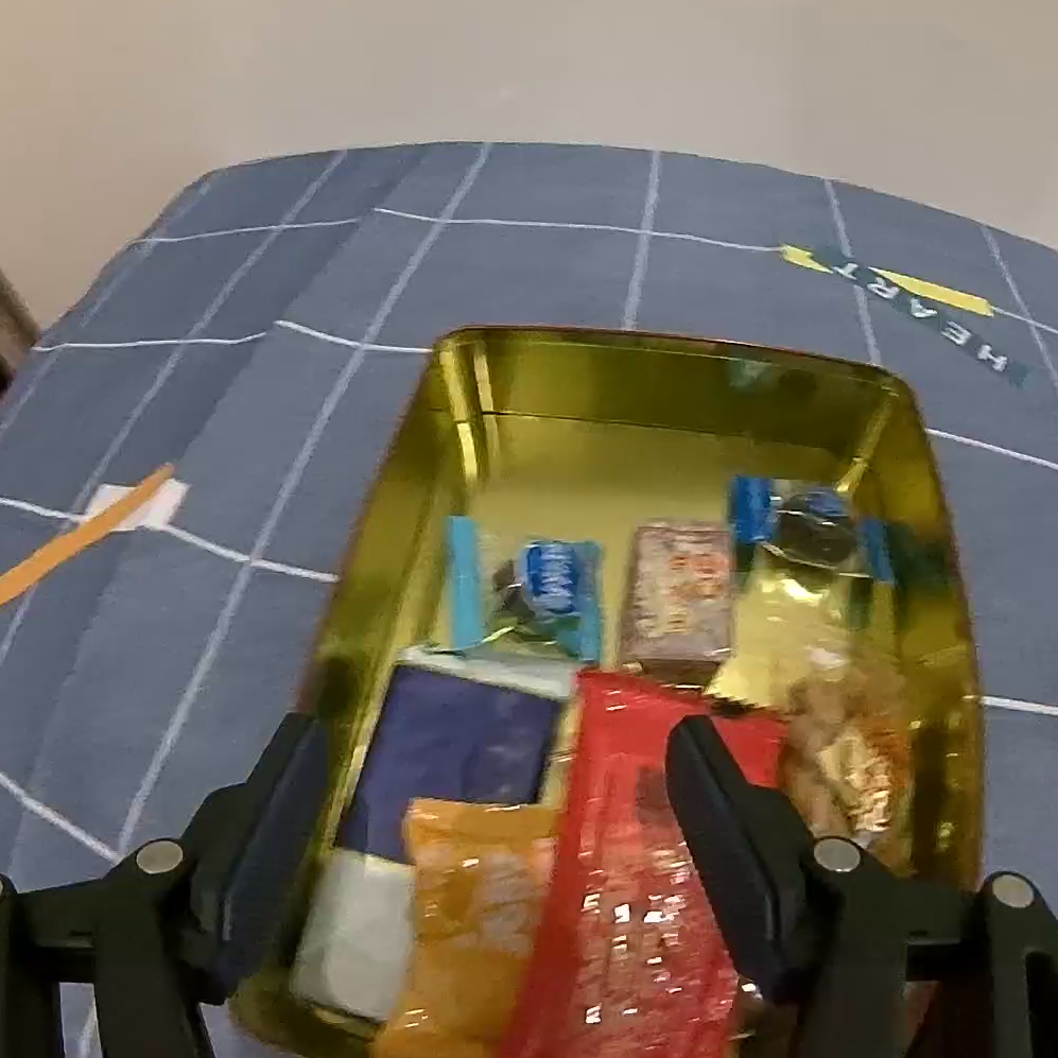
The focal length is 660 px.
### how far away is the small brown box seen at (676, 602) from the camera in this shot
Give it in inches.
It's 7.5 inches away.

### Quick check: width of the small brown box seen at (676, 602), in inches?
1.3 inches, roughly.

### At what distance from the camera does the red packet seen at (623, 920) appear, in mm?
125 millimeters from the camera.

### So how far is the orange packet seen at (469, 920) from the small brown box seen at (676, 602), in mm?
roughly 108 millimeters

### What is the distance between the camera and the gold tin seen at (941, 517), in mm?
The depth is 167 millimeters.

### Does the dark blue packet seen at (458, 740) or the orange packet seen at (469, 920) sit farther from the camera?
The dark blue packet is further.

